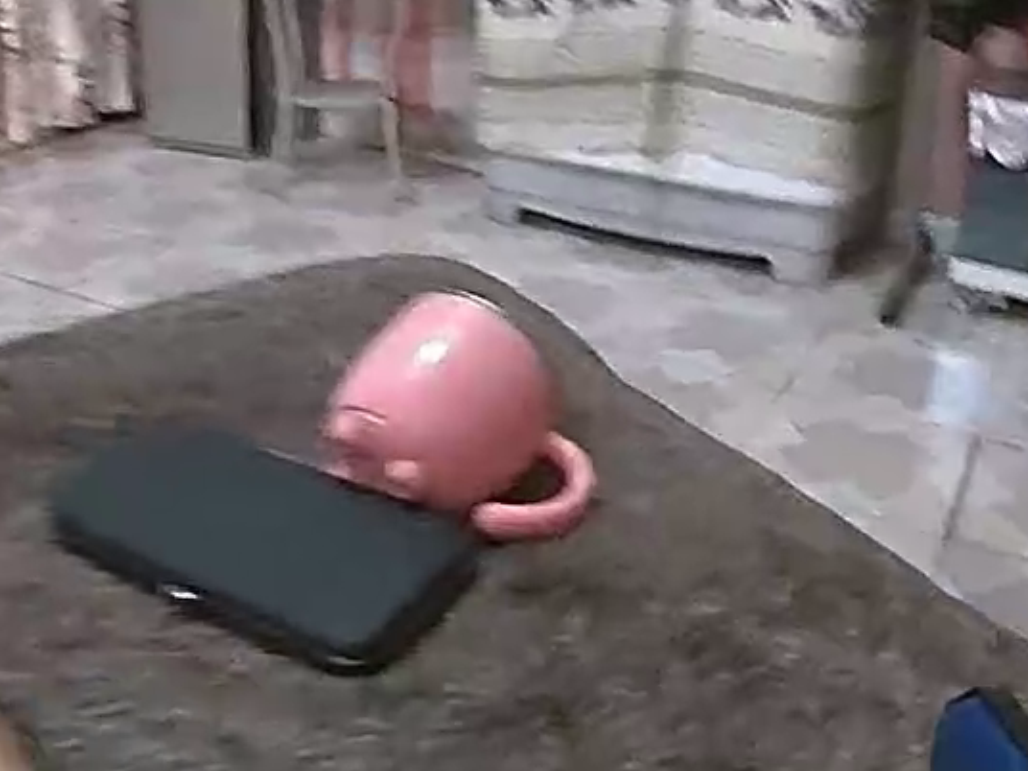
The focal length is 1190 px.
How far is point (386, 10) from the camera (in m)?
2.745
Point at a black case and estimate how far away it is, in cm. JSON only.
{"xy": [296, 559], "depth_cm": 40.8}
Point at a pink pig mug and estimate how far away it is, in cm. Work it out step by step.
Pixel: (443, 411)
Edge pixels: (353, 365), (589, 461)
Size in pixels = √((589 − 353)² + (461 − 365)²) = 255 px
Physical size ≈ 9.9 cm
Distance from the camera = focal length × physical size / size in pixels = 1190 × 9.9 / 255 = 46.2 cm
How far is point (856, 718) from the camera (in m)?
0.349
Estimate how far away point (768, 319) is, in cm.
198.6
